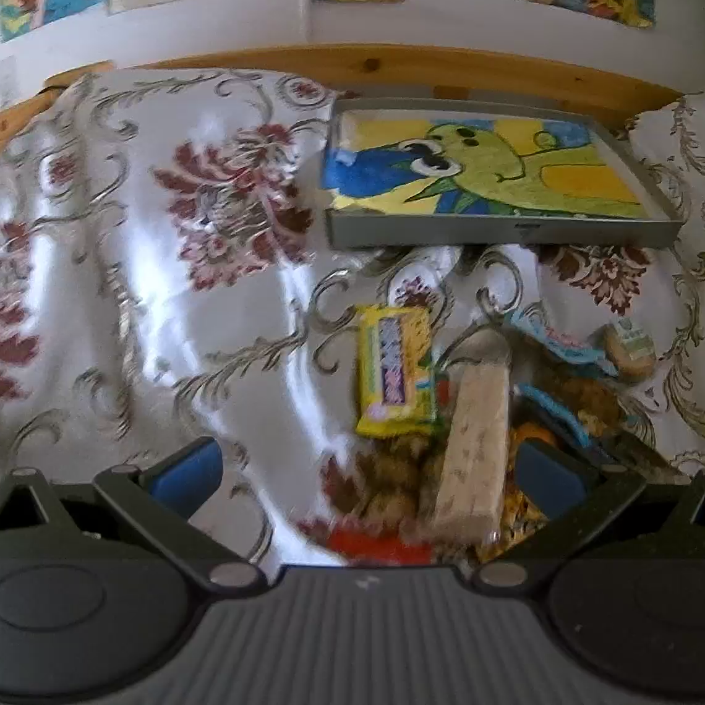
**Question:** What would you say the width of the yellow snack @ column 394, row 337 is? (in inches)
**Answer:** 2.0 in

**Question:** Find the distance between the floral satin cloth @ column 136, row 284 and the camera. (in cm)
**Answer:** 29.7 cm

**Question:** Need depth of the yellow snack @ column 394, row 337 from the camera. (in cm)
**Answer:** 33.4 cm

